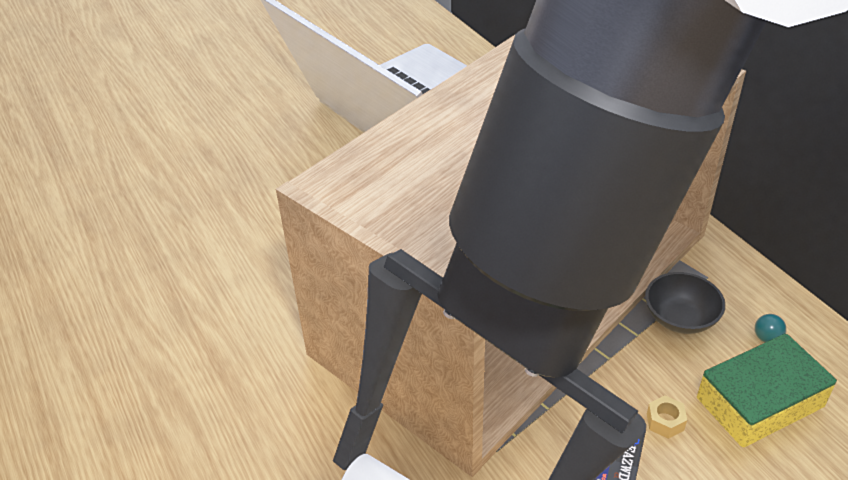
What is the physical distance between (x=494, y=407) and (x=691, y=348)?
0.219 metres

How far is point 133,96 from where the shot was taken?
1.264 meters

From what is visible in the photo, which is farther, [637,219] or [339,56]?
[339,56]

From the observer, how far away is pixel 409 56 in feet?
4.261

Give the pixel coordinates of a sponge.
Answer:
[765,389]

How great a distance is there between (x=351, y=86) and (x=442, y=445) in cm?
47.3

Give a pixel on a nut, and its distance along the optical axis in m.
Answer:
(669,409), 0.827 m

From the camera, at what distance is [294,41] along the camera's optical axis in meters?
1.113

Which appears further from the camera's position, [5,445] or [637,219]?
[5,445]

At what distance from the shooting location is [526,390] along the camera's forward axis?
0.841 meters

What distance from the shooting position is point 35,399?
2.848ft

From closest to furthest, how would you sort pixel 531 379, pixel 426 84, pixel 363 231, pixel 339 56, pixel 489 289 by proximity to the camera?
pixel 489 289, pixel 363 231, pixel 531 379, pixel 339 56, pixel 426 84

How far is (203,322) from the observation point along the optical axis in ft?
3.074

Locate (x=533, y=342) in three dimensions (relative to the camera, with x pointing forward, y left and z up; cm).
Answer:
(27.8, -3.5, -3.2)

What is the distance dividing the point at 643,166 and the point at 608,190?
1.1 centimetres

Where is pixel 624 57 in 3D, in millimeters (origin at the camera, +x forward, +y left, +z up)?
(218, -50, 45)

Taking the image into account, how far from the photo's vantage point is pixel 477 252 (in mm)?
259

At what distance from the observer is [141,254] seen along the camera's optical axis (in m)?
1.018

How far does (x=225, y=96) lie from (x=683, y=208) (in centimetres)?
65.7
